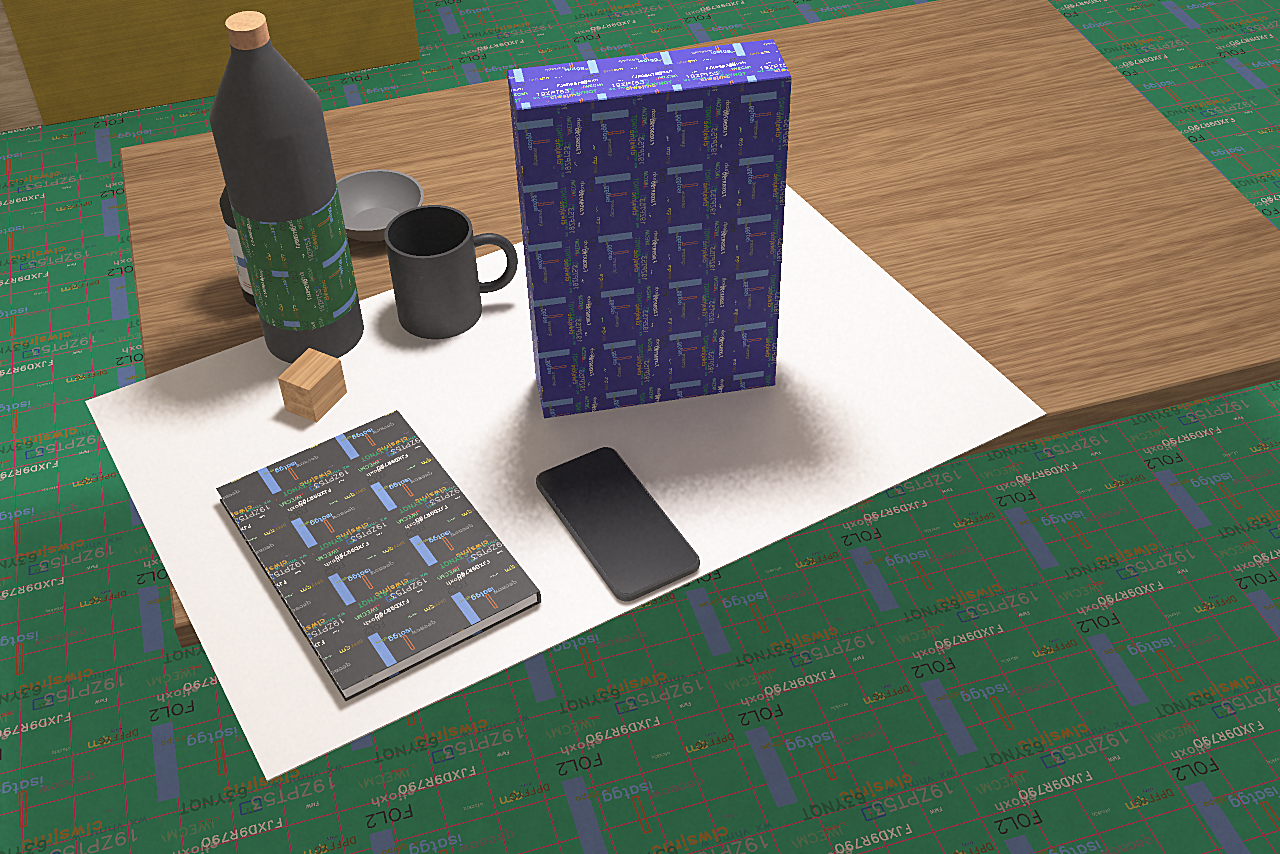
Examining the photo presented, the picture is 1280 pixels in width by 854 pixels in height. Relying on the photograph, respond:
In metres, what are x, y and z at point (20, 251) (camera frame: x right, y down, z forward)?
(-1.053, -0.298, 2.628)

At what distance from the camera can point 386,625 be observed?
1.13 m

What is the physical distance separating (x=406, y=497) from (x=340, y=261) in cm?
22.6

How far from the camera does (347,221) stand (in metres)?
1.50

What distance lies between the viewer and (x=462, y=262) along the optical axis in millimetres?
1335

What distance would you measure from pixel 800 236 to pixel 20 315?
1551 millimetres

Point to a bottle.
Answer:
(284, 198)

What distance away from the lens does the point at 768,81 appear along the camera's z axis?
1.11 metres

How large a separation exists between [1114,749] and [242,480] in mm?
1148

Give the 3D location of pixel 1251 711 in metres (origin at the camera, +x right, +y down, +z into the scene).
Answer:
(0.754, 0.351, 1.906)

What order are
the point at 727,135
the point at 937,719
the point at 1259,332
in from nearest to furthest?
the point at 727,135
the point at 1259,332
the point at 937,719

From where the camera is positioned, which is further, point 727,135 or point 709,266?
point 709,266

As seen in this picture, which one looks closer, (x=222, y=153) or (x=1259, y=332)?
(x=222, y=153)

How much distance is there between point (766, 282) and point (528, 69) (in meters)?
0.26

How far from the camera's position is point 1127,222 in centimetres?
148.0

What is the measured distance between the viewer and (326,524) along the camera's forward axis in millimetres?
1202

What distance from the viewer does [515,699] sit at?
6.374 ft

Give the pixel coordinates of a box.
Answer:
[652,222]

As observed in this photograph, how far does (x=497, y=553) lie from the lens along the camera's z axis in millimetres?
1176
